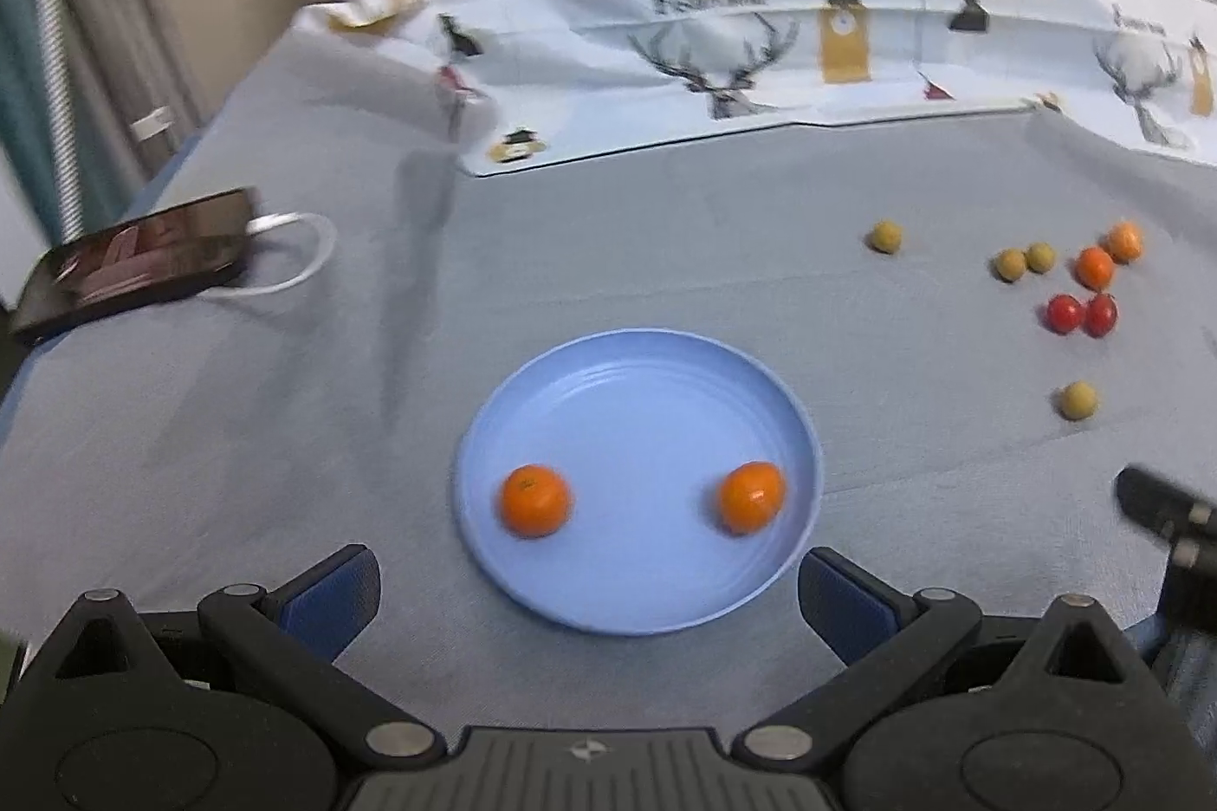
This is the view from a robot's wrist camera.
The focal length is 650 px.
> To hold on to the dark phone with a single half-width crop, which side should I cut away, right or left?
Right
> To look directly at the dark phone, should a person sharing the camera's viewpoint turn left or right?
Left
